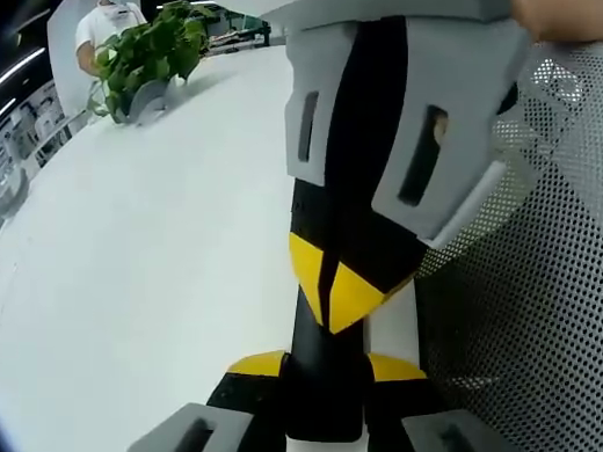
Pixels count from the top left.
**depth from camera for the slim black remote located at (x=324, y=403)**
85 mm

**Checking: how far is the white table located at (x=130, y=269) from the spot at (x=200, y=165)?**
145 mm

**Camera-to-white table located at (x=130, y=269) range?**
172 mm

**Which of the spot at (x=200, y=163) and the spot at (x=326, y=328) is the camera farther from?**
the spot at (x=200, y=163)

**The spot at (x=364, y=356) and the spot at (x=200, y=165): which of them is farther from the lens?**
the spot at (x=200, y=165)

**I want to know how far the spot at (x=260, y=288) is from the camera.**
155 mm

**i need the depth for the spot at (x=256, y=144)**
285 mm

